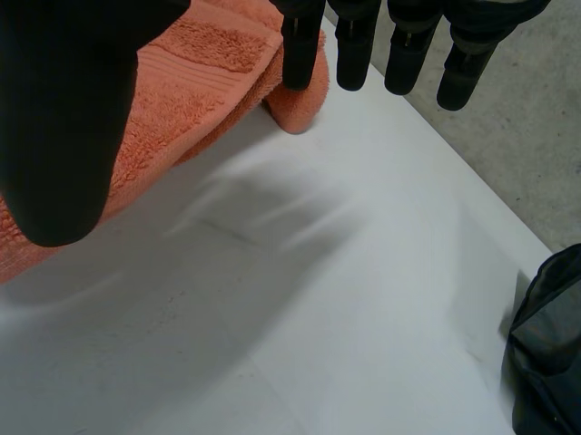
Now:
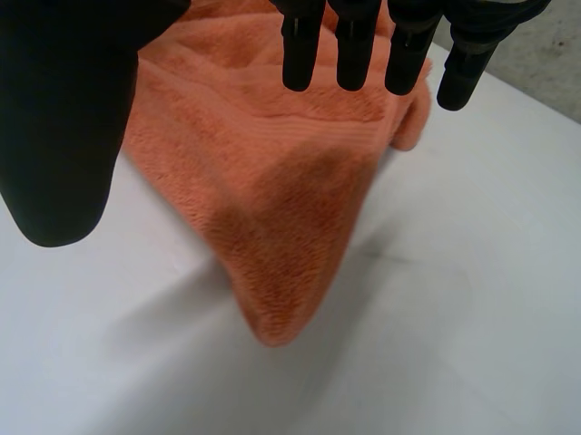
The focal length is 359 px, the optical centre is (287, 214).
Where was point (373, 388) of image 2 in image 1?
[141, 373]
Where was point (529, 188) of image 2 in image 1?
[406, 203]
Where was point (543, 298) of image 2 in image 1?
[385, 306]
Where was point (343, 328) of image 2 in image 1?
[131, 296]
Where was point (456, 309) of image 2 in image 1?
[286, 301]
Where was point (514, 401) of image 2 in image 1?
[317, 409]
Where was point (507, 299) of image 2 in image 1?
[348, 301]
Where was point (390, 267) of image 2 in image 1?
[225, 242]
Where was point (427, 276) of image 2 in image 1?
[265, 260]
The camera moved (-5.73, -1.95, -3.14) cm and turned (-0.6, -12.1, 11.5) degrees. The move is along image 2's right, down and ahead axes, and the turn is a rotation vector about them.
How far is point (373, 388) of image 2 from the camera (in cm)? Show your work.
Same point in image 1: (141, 373)
Lens distortion: small
Without the rotation = (141, 373) rotated by (0.6, 12.1, -11.5) degrees = (255, 378)
Parallax in x = 255 - 373 = -118 px
Pixels from centre = 255 - 287 = -32 px
Depth = (focal length * move right - pixels from centre * move ahead) / parallax = (359 * (-5.73) - (-32) * (-3.14)) / (-118) = (-2057.07 - 100.48) / (-118) = -2157.55 / (-118) = 18.3 cm
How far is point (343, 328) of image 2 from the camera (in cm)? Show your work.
Same point in image 1: (131, 296)
Lens distortion: small
Without the rotation = (131, 296) rotated by (0.6, 12.1, -11.5) degrees = (232, 308)
Parallax in x = 232 - 343 = -111 px
Pixels from centre = 232 - 287 = -55 px
Depth = (focal length * move right - pixels from centre * move ahead) / parallax = (359 * (-5.73) - (-55) * (-3.14)) / (-111) = (-2057.07 - 172.7) / (-111) = -2229.77 / (-111) = 20.1 cm
